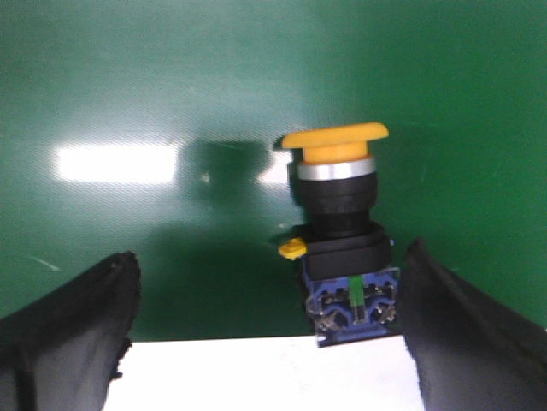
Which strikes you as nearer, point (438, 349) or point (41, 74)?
point (438, 349)

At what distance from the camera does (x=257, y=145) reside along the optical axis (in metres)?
0.17

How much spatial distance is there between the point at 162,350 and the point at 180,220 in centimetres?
5.7

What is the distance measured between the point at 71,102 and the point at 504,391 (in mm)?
168

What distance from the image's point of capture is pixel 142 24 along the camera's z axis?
0.17 metres

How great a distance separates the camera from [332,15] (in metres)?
0.17

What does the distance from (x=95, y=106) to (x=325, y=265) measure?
0.11 metres

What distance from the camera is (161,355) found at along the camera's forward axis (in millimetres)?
181

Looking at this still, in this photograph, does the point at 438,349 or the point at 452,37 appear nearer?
the point at 438,349

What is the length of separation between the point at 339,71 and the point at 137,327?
135 millimetres

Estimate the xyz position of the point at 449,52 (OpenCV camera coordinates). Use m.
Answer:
(0.075, -0.057, 0.180)

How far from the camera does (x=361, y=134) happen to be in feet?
0.51

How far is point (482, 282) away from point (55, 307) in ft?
0.56

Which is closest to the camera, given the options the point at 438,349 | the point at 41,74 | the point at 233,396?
the point at 438,349

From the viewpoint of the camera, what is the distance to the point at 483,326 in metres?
0.08

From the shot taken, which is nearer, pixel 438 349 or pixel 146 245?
pixel 438 349

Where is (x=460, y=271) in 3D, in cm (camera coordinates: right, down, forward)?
(8.2, 3.7, 18.6)

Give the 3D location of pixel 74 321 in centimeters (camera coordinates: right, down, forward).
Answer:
(-3.9, 2.7, 8.3)

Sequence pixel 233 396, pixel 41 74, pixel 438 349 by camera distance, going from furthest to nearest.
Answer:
pixel 233 396, pixel 41 74, pixel 438 349

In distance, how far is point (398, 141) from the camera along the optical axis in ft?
0.59

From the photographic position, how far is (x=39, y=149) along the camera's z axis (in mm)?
168

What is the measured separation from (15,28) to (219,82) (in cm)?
8.1

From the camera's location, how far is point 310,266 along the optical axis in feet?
0.52
